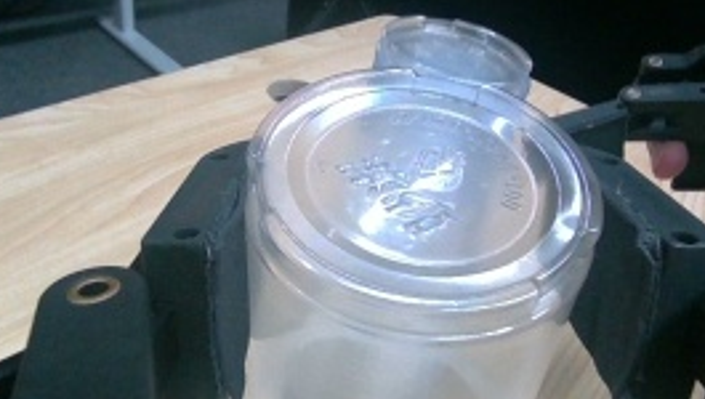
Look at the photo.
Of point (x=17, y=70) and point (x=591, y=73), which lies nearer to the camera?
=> Point (x=591, y=73).
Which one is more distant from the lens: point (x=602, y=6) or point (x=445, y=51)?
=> Point (x=602, y=6).
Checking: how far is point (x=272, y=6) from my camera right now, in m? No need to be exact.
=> 2.19 metres.
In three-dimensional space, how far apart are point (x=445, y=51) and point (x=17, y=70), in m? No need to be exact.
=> 1.69 metres.
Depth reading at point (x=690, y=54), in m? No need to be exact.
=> 0.22 metres.
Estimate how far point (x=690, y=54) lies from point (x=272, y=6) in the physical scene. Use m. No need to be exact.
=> 2.14 metres.
